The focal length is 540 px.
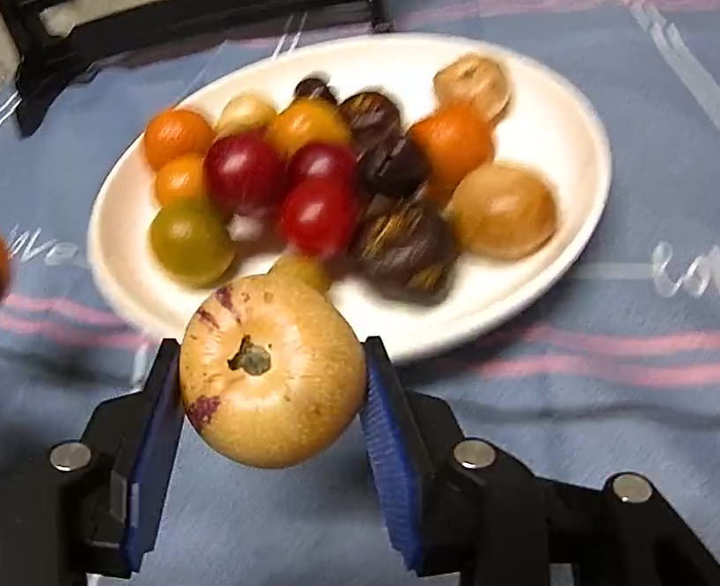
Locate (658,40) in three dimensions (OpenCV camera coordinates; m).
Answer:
(0.225, -0.169, 0.320)

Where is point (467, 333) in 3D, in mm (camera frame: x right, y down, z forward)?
(35, 14, 171)

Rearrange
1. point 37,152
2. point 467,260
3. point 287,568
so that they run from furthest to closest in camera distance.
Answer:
point 37,152 → point 467,260 → point 287,568

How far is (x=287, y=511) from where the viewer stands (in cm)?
17.6

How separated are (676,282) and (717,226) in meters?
0.044

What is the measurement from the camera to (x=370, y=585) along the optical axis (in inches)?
6.11

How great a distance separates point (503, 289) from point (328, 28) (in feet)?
1.126

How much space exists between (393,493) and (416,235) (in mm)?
134

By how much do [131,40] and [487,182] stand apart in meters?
0.395

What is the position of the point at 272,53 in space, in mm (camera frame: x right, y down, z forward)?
(-72, -206, 430)

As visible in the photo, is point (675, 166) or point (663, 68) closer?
point (675, 166)

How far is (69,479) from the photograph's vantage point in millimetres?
70

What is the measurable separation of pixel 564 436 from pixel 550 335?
44 millimetres

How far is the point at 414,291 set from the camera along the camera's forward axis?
0.206m

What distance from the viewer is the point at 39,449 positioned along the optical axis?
19.8 centimetres

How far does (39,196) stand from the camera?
31.9 cm

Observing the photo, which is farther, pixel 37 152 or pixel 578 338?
pixel 37 152

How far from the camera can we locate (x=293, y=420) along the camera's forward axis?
0.341ft

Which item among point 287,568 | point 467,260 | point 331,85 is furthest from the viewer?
point 331,85

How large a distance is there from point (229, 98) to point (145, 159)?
0.081 meters

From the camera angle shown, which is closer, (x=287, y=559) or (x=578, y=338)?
(x=287, y=559)

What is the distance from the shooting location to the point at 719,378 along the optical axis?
0.560 feet

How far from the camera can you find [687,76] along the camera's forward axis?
0.948 feet
